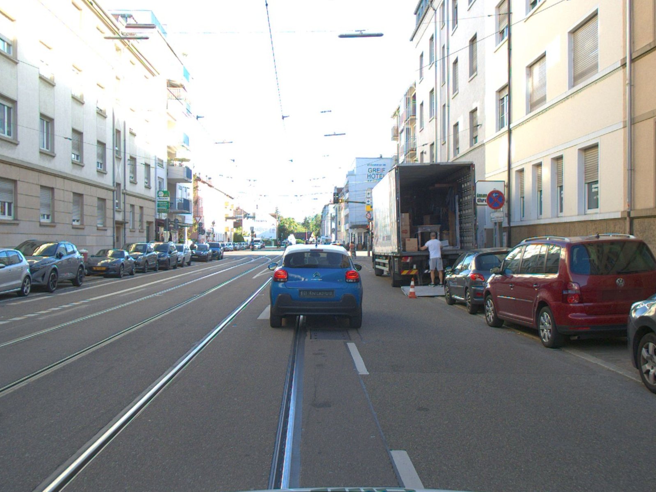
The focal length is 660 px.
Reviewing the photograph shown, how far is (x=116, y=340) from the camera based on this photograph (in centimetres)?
1050

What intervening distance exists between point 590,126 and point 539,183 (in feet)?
15.4

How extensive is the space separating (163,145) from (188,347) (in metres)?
49.4

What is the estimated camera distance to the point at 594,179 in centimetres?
1808

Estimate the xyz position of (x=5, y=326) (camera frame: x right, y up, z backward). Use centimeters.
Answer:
(-611, -145, -1254)

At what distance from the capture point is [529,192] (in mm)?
22788

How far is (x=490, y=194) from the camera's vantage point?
20427 mm

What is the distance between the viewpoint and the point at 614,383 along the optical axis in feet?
24.5

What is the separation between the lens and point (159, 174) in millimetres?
54926

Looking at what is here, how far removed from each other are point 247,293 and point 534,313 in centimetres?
1065

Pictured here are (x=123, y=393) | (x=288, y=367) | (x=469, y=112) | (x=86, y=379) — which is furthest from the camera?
(x=469, y=112)

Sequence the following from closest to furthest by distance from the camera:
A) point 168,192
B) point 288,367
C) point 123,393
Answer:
point 123,393 → point 288,367 → point 168,192

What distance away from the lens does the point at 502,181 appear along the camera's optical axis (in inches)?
991

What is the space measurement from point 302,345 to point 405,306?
22.0 ft

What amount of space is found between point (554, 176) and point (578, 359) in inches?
502

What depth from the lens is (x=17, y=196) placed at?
92.7ft

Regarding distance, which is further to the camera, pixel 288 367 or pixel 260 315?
pixel 260 315

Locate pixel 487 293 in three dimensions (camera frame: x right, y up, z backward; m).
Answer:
(3.21, -0.91, -13.31)

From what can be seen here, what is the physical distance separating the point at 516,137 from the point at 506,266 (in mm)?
12975

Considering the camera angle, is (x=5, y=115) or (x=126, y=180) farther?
(x=126, y=180)

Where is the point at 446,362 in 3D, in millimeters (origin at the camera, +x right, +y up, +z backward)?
(1536, -1442, -8609)

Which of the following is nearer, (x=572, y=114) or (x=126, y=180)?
(x=572, y=114)

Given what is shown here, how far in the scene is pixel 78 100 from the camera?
35543 millimetres
